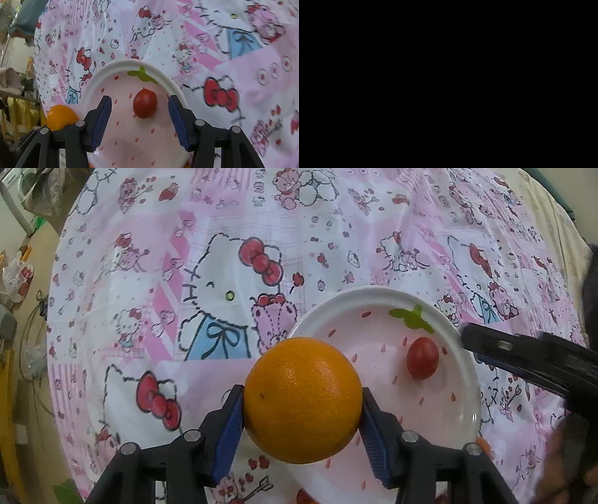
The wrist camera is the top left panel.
Operator: What would you say the width of the small tomato at (145,104) is? [centimetres] Roughly is fine. Digits only.
Robot: 3
Operator: Compare the depth of the plate at (111,73) and the big orange at (61,119). Which is farther?
Robot: plate
Operator: Tell me the distance from the viewpoint to the small tomato at (145,104). [centimetres] Roughly is fine. Digits only.
Robot: 16
